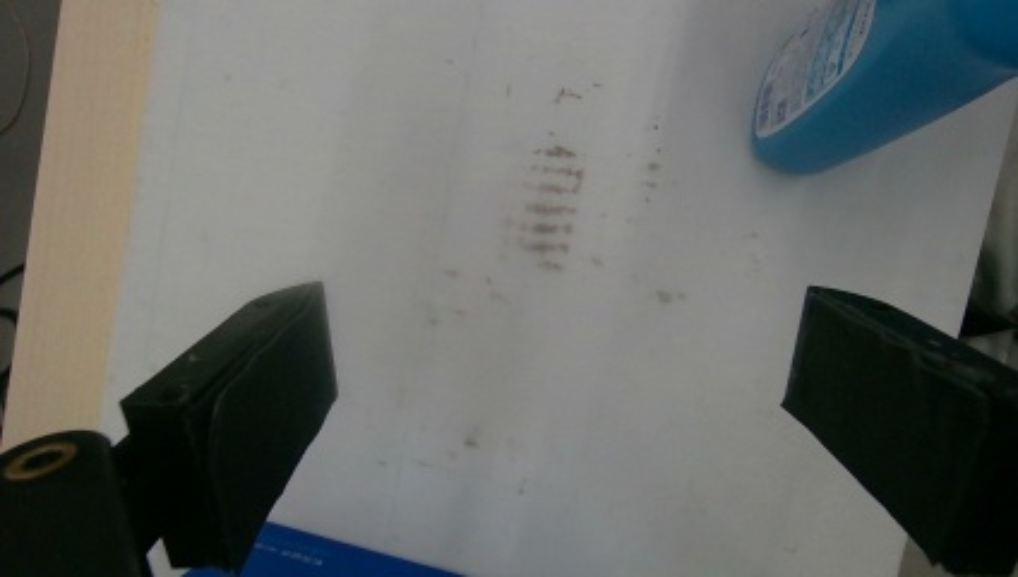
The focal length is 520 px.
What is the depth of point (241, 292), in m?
0.330
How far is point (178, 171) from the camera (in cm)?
33.1
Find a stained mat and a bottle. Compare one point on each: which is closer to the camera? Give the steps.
Stained mat: at (397, 145), depth ≈ 31.6 cm
Bottle: at (889, 82), depth ≈ 17.3 cm
Comparison: 17.3 < 31.6
Answer: bottle
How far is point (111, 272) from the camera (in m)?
0.359
